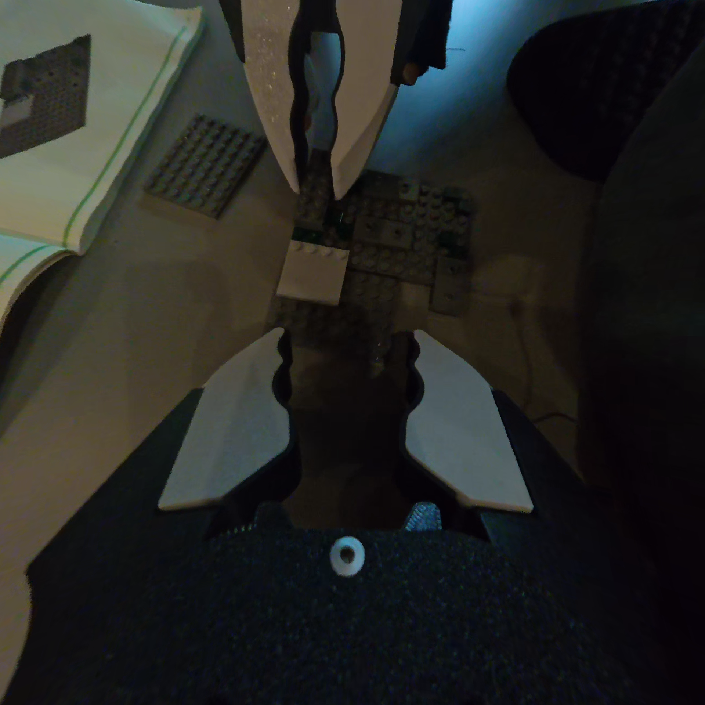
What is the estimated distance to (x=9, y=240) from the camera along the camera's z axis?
0.488ft

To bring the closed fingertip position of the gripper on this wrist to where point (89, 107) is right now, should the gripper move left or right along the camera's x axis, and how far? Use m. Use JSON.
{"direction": "left", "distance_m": 0.163}

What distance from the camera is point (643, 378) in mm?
139

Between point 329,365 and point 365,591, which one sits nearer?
point 365,591

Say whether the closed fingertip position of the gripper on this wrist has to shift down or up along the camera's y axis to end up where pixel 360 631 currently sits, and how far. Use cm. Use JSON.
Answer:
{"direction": "down", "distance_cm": 4.8}

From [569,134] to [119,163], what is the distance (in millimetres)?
273

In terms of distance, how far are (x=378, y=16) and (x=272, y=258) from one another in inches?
4.27

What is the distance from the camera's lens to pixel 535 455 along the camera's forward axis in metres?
0.071

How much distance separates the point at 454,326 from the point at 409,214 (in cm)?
7.3

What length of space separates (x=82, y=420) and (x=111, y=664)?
0.461 feet

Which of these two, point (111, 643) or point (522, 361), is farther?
point (522, 361)

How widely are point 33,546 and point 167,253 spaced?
0.147m

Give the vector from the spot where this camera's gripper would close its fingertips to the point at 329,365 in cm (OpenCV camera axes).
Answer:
(-1.0, 1.6, 0.8)

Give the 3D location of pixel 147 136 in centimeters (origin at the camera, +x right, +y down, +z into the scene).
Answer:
(-12.8, -13.5, 18.5)

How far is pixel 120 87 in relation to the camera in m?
0.190

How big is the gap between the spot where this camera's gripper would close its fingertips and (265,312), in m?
0.049

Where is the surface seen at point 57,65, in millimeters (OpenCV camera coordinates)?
(-192, -187, 193)

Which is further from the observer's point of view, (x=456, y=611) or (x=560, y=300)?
(x=560, y=300)

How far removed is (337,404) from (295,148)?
0.130m

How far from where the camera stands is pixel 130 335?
0.152 m

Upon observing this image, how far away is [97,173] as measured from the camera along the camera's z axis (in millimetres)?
171

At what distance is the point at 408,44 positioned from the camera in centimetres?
11.8

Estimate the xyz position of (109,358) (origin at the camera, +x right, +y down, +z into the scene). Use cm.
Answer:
(-12.2, 0.3, 14.8)

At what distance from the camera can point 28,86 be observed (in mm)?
187

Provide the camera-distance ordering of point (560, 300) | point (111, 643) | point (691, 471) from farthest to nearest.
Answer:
point (560, 300) → point (691, 471) → point (111, 643)

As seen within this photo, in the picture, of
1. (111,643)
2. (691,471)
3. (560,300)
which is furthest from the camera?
(560,300)

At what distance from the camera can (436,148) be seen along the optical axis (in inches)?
7.54
